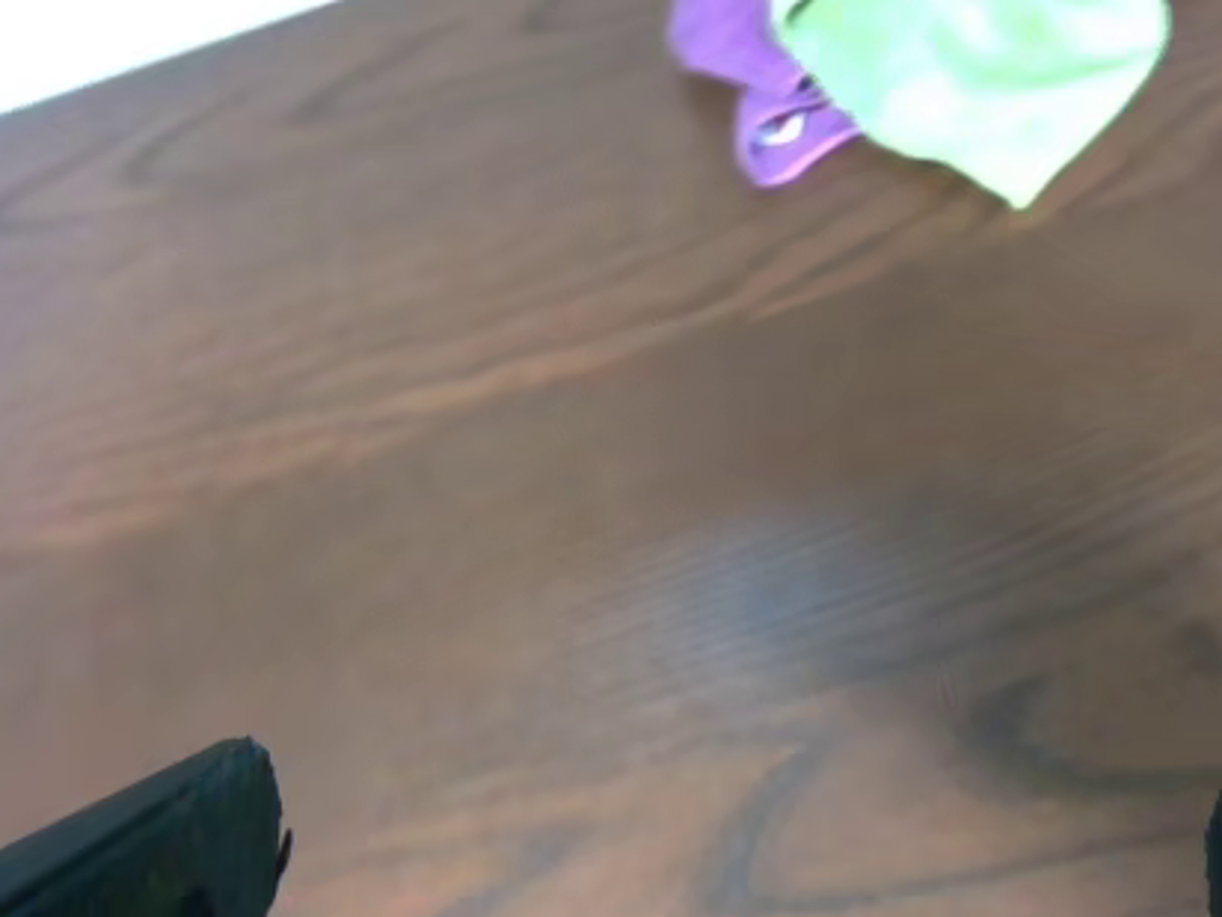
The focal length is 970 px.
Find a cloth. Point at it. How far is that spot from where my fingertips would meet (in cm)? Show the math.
Where the fingertips would meet: at (736, 830), depth ~ 9.5 cm
Cloth: at (980, 48), depth ~ 42.3 cm
Ahead = object depth - fingertip depth = 42.3 - 9.5 = 32.8 cm
Right of the fingertips ~ 10.7 cm
Down from the fingertips ~ -22.4 cm
Distance = sqrt(ahead**2 + right**2 + down**2) = sqrt(32.8**2 + 10.7**2 + (-22.4)**2) = 41.1 cm
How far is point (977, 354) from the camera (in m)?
0.382
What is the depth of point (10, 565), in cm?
40.8
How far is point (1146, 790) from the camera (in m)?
0.293
